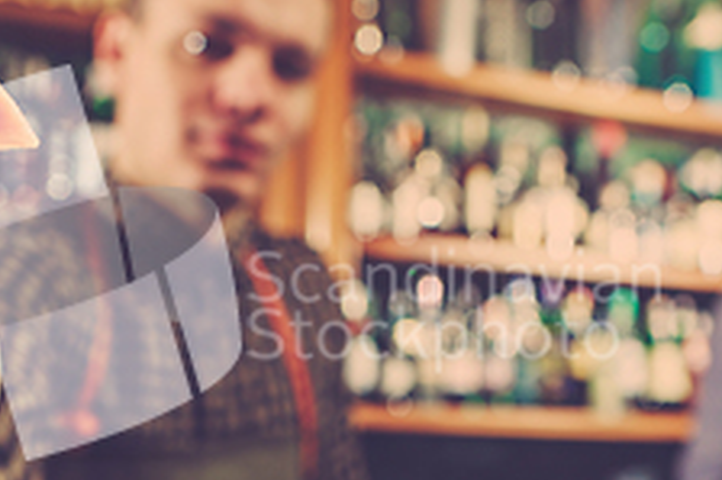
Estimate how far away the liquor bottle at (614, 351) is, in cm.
313.7
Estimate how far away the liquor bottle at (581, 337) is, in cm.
311.5
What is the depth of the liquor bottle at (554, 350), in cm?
305.7
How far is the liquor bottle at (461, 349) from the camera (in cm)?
291.2
